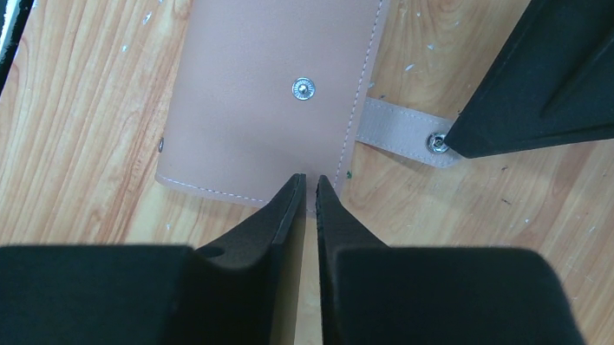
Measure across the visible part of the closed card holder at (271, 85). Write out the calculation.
Real size ≈ 7.5 cm
Edge pixels: (181, 53), (364, 97)
Apparent size = √((364 − 181)² + (97 − 53)²) = 188 px
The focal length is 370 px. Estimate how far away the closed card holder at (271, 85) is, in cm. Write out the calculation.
Depth = focal length × real size ÷ apparent size = 370 × 7.5 ÷ 188 = 14.8 cm
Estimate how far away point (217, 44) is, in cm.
14.5
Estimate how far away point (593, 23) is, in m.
0.112
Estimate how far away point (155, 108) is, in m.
0.168
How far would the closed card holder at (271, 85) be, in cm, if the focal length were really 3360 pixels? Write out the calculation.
Depth = focal length × real size ÷ apparent size = 3360 × 7.5 ÷ 188 = 134.0 cm
